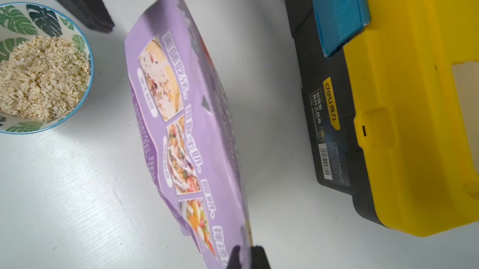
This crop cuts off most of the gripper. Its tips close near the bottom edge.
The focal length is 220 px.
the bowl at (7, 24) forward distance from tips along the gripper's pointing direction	18.2 centimeters
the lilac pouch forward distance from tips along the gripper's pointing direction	4.6 centimeters
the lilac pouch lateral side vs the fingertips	left
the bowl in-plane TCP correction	left by 24.7 centimeters, up by 8.0 centimeters
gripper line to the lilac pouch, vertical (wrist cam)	up by 5.2 centimeters
